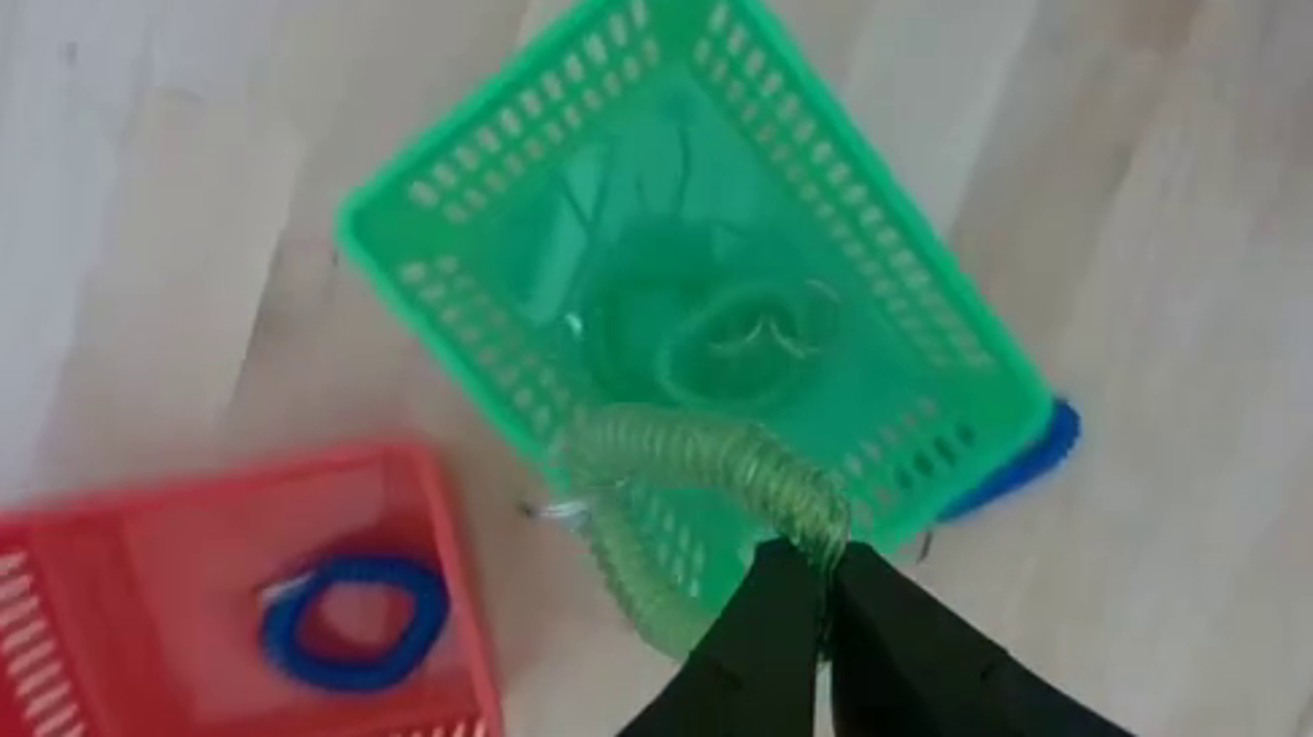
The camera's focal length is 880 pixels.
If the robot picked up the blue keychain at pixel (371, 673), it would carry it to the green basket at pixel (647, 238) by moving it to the right in the frame.
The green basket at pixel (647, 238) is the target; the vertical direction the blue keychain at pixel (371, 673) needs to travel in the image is up.
